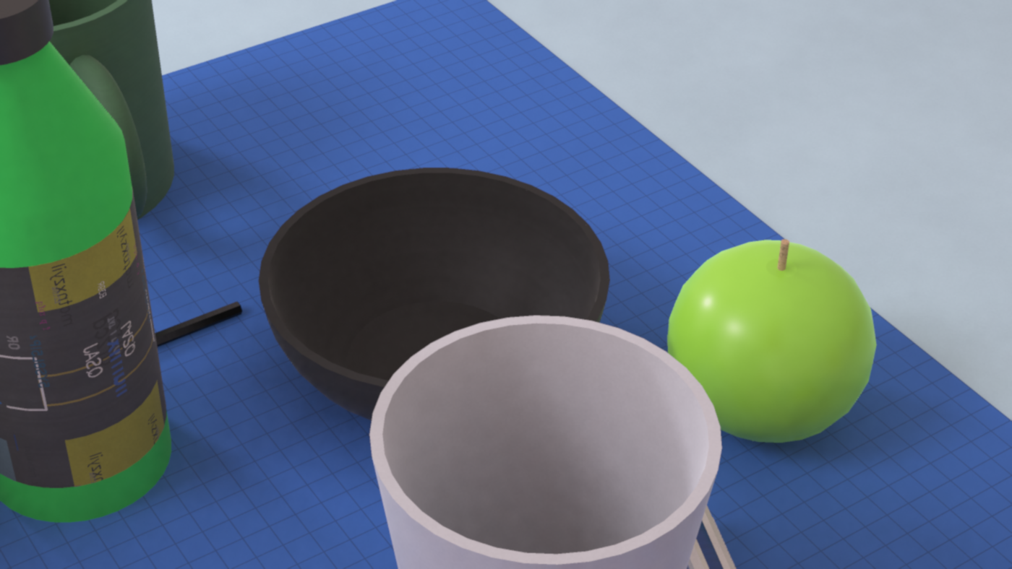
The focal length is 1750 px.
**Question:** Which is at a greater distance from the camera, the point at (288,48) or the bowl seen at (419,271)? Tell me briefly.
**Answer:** The point at (288,48) lies farther out.

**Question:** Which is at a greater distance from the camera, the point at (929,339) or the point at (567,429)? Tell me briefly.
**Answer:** The point at (929,339) lies farther out.

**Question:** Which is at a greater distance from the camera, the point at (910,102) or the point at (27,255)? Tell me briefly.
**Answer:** The point at (910,102) lies farther out.

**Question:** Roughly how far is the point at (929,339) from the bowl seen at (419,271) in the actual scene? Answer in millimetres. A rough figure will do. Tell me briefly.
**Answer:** It's about 175 millimeters.

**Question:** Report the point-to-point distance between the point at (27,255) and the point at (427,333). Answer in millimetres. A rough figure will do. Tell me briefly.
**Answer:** About 163 millimeters.

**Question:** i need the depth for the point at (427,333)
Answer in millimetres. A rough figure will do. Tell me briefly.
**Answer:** 585 millimeters, roughly.

